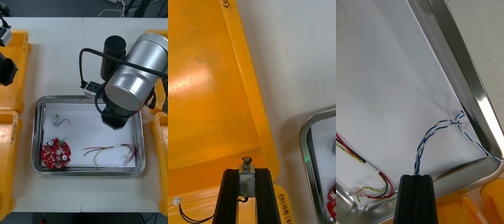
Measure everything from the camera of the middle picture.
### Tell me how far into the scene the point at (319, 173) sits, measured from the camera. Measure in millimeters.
Approximately 250 mm

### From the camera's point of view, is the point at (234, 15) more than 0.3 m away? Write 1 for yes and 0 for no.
0

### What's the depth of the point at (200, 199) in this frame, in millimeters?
Approximately 191 mm

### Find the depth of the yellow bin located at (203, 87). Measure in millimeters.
Approximately 222 mm

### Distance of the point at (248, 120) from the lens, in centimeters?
Approximately 23.3 cm

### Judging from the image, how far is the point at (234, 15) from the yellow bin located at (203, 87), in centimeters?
Approximately 11.9 cm

